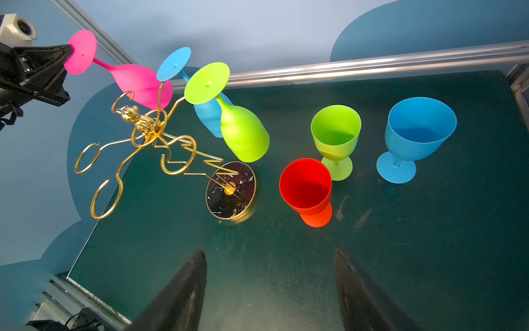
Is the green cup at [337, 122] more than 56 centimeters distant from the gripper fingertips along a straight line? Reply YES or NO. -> NO
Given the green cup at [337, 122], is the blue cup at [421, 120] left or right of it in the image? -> Right
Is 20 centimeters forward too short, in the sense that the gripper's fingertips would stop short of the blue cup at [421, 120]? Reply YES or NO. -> YES
